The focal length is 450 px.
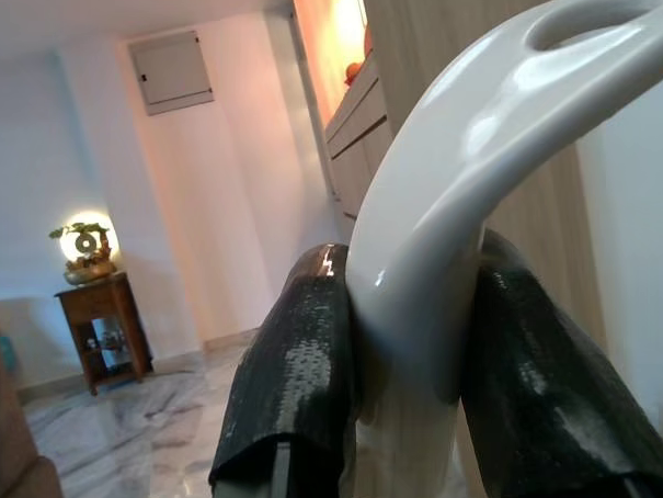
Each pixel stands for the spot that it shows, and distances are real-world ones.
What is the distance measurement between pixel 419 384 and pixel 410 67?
104.3cm

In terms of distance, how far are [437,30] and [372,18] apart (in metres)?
0.151

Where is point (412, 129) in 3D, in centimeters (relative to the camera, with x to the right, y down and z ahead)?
(1.2, -1.7, 6.5)

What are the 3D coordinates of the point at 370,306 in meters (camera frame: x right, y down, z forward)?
(0.006, 0.009, 0.066)

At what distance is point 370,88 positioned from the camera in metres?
1.113

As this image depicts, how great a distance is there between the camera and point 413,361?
2.75 inches

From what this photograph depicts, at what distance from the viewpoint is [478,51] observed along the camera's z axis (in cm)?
7.0

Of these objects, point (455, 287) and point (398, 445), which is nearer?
point (455, 287)

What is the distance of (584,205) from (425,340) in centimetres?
119.5

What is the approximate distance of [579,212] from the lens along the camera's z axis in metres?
1.092

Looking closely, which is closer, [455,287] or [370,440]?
[455,287]

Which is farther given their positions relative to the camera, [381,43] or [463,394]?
[381,43]

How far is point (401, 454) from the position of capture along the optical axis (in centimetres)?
8.8

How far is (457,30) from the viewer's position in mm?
997

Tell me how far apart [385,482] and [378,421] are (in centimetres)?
2.2

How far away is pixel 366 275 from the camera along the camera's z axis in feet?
0.216

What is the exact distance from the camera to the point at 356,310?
6.9cm
